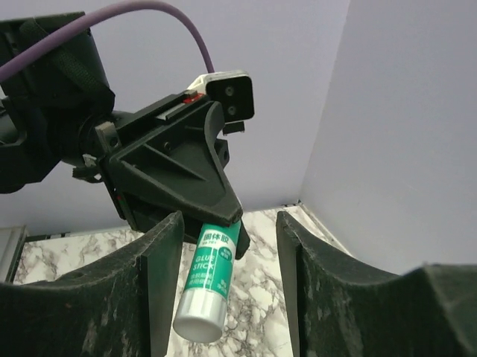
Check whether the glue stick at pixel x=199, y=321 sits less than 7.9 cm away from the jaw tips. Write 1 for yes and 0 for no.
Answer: 1
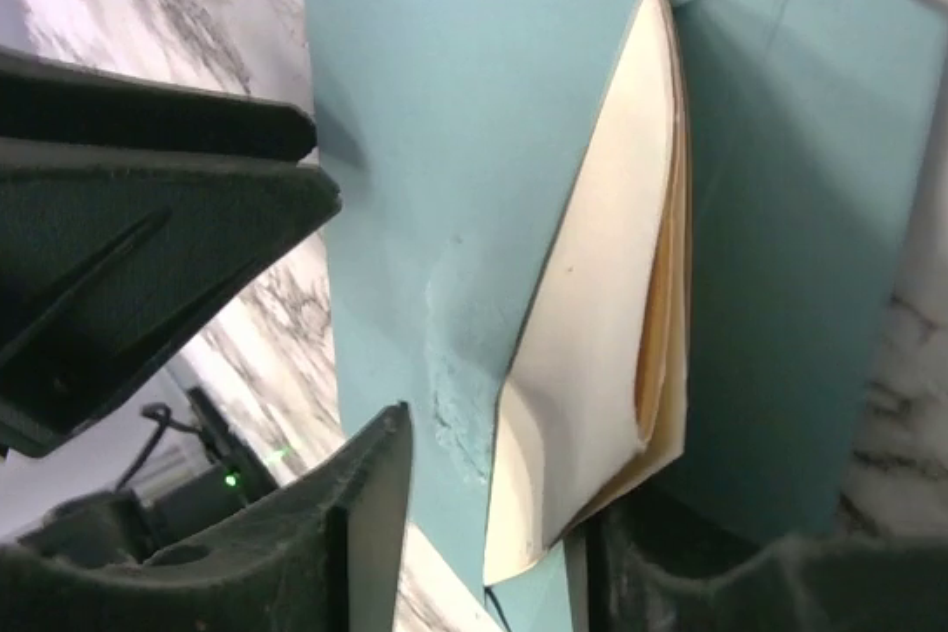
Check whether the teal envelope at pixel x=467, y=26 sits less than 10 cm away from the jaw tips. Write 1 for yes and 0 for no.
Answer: 1
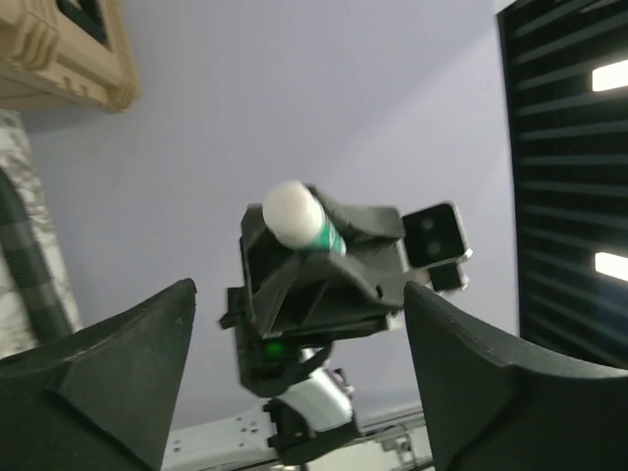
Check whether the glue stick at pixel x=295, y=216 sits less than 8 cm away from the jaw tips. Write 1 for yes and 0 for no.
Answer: 1
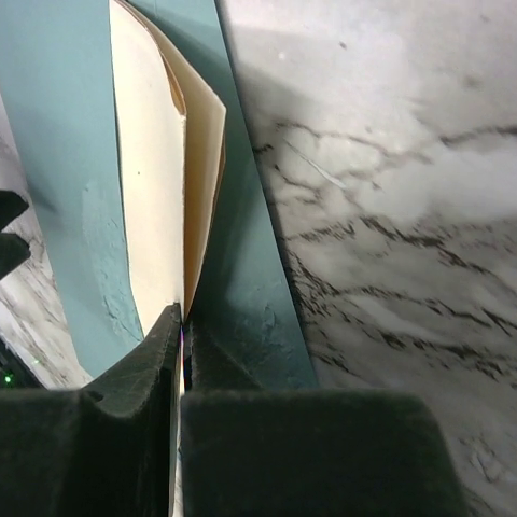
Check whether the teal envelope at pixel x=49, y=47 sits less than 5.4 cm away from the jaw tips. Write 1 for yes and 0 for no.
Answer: 0
